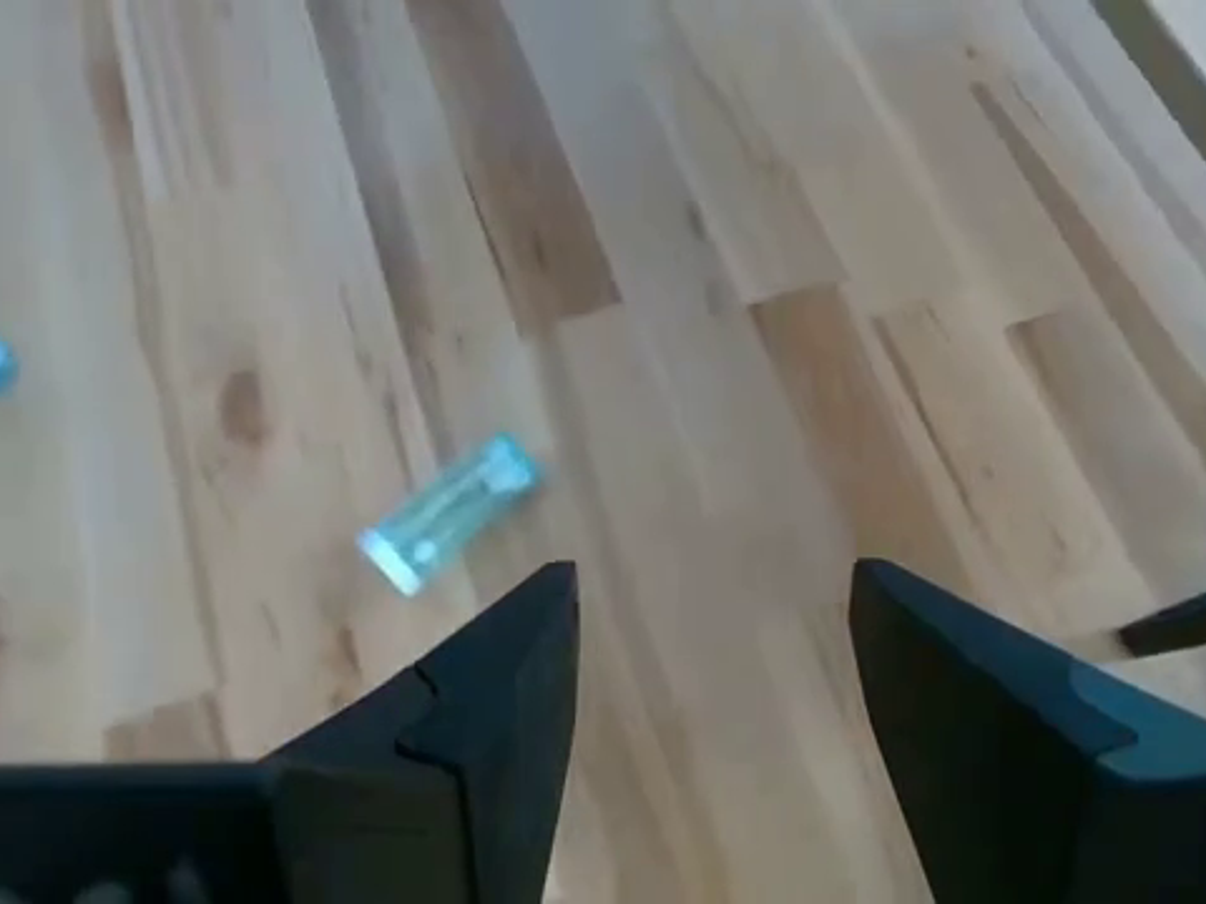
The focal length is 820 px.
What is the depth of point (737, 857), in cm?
25.6
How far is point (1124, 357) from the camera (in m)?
0.313
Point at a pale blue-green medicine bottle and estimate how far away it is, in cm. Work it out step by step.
Pixel: (415, 541)
Edges: (382, 569), (521, 445)
Size in the image = sqrt((521 - 382)^2 + (569 - 445)^2) = 186 px
True size ≈ 6.2 cm
Depth = focal length * true size / size in the image = 820 * 6.2 / 186 = 27.3 cm
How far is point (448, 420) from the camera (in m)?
0.308
